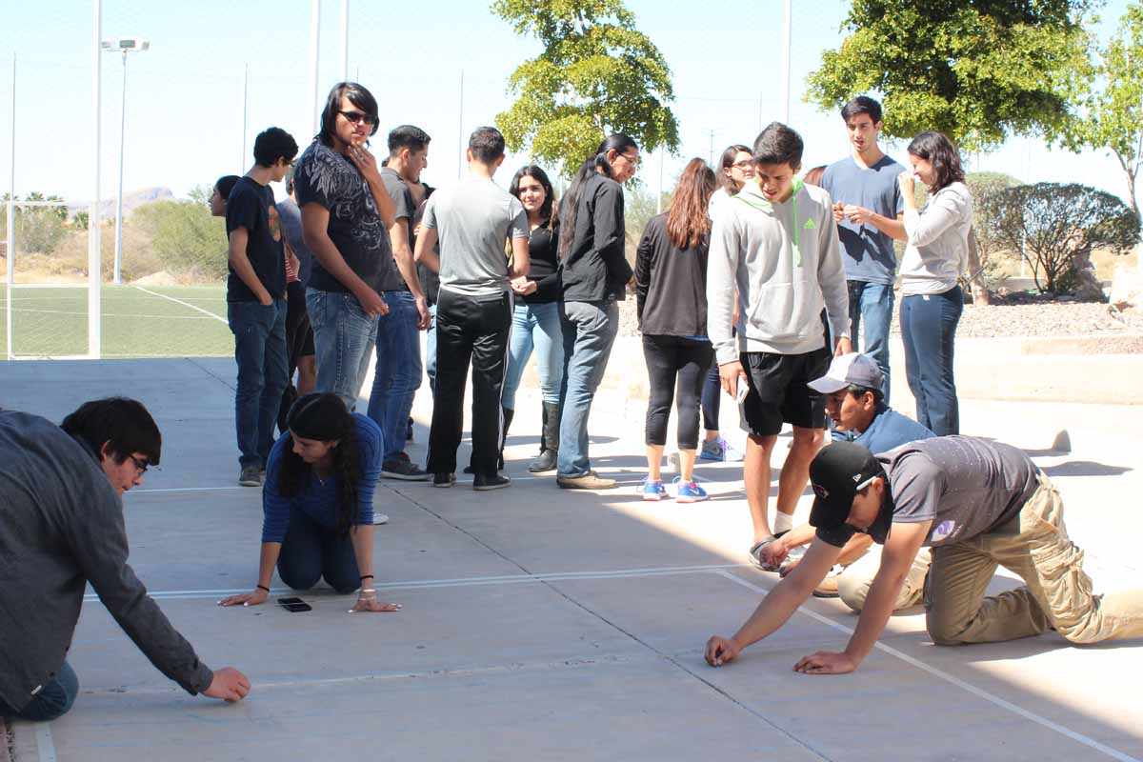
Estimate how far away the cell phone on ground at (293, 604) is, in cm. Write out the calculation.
Edge pixels: (279, 604), (310, 605)
Actual span ≈ 11.8 cm
Span in the image = sqrt((310 - 279)^2 + (605 - 604)^2) = 31 px
Focal length ≈ 1280 px
Distance from the camera = focal length * actual span / span in the image = 1280 * 11.8 / 31 = 487.2 cm
